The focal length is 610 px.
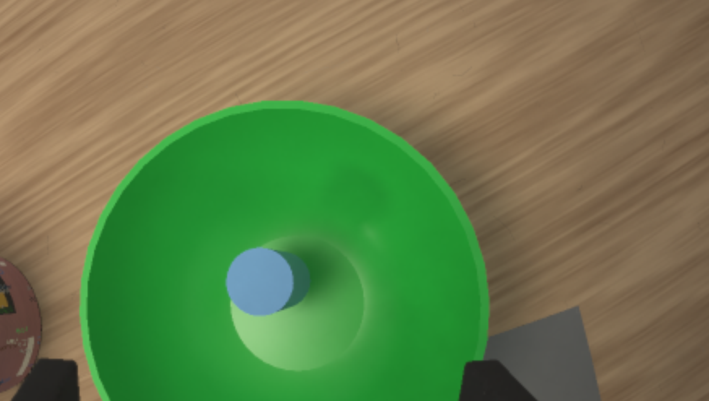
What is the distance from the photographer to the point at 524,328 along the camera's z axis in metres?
0.25

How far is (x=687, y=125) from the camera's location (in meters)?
0.26

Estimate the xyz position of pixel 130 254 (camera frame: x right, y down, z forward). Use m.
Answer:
(-0.088, 0.021, 0.229)

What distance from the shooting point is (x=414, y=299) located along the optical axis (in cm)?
24.4

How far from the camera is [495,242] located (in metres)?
0.26

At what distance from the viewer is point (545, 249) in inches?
10.15

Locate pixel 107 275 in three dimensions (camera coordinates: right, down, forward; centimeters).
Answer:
(-9.4, 2.9, 21.9)

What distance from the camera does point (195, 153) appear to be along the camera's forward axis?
0.23 m

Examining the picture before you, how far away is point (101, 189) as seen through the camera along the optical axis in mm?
273

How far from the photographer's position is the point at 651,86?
26.3 cm
